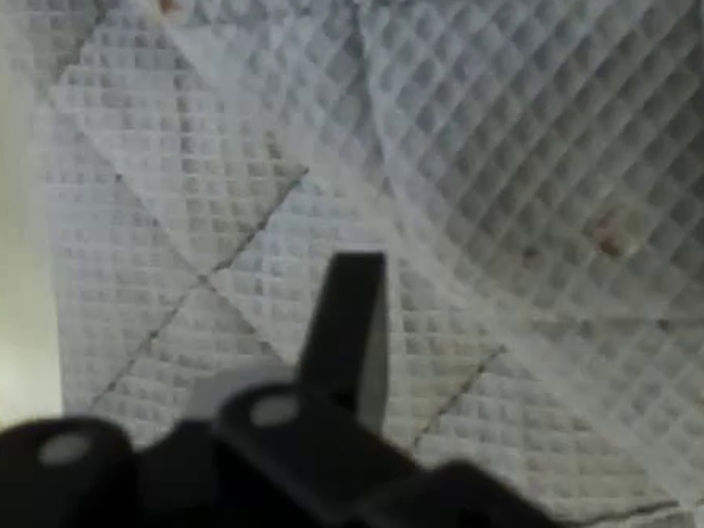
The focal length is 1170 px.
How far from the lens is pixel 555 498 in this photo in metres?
0.215

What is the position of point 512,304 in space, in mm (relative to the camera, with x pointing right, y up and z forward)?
(24, -6, 170)

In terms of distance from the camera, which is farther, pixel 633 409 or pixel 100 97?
pixel 100 97

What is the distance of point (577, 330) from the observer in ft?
0.548

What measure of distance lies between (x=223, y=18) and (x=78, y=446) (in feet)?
0.284

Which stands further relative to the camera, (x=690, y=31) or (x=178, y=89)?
(x=178, y=89)

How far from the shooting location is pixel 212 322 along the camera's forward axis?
0.238 meters

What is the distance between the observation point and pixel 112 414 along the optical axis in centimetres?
25.1

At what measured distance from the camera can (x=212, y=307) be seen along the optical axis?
0.780ft

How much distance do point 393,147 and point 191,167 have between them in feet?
0.239

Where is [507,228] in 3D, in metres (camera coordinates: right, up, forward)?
(0.022, 0.005, 0.166)

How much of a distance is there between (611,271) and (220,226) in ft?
0.315

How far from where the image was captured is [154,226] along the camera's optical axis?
0.241 m

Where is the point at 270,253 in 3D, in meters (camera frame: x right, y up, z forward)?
(-0.015, 0.002, 0.230)

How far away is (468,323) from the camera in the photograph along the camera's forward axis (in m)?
0.217

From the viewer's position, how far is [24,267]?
35.3 cm

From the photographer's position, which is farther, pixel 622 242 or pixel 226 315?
pixel 226 315

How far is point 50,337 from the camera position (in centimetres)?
34.5

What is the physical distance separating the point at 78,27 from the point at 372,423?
0.134m

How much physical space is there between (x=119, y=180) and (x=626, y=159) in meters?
0.121
